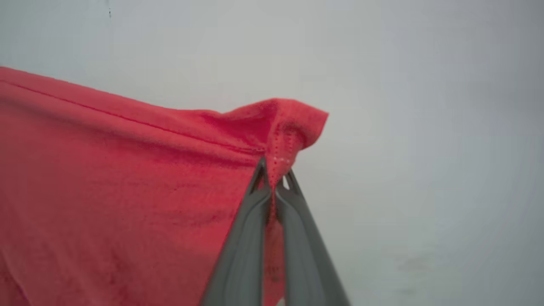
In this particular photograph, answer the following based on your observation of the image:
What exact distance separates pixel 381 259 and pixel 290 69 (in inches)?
17.53

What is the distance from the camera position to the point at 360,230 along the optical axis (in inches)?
16.94

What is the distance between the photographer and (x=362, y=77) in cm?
35.1

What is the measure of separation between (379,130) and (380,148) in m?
0.034

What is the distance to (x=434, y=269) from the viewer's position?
44.7cm

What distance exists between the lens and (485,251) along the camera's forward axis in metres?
0.424

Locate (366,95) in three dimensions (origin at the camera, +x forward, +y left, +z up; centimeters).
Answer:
(35.2, -16.3, 9.4)

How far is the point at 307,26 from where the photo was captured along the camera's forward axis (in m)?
0.364

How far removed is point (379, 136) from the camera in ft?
1.204

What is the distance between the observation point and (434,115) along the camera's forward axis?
349 millimetres

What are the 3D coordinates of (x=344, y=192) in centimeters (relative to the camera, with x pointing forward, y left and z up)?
(40.6, -14.4, -8.3)

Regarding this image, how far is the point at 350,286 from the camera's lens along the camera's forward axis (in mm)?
480

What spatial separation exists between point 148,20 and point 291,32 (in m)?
0.258

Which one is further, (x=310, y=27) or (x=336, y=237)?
(x=336, y=237)

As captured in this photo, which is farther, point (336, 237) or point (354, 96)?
point (336, 237)

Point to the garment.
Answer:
(128, 178)

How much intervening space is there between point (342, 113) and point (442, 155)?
0.202 meters
